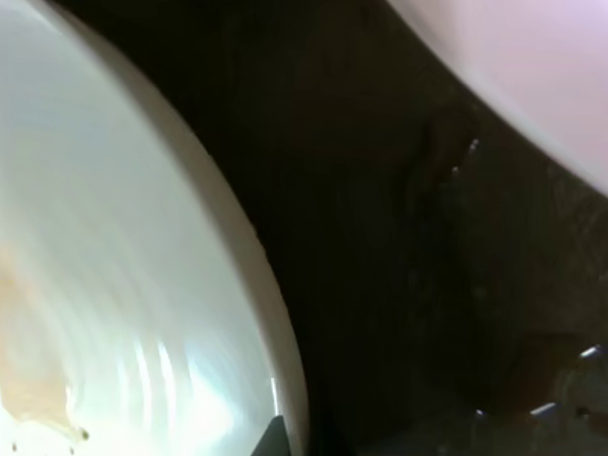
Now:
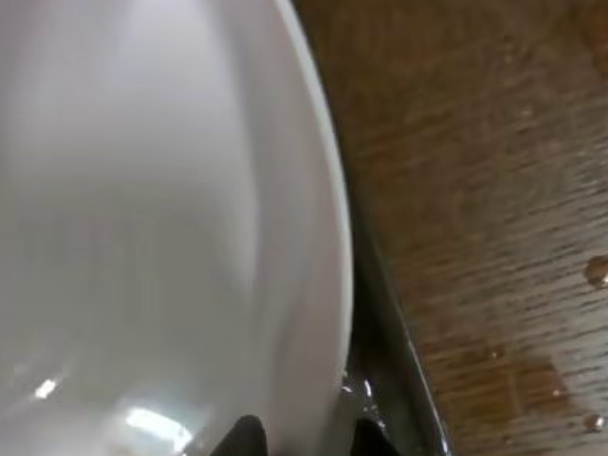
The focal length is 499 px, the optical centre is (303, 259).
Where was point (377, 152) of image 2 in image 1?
moved
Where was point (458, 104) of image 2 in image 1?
moved
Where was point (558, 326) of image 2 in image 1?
moved
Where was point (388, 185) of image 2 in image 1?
moved
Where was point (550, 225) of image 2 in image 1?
moved
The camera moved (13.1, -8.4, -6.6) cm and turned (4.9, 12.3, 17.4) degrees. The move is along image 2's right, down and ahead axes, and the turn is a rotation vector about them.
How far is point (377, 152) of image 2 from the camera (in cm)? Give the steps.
In image 1: it moved, so can't triangulate
Depth by eye ≈ 9.5 cm
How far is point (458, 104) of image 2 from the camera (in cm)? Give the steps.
In image 1: it moved, so can't triangulate
Depth by eye ≈ 9.1 cm
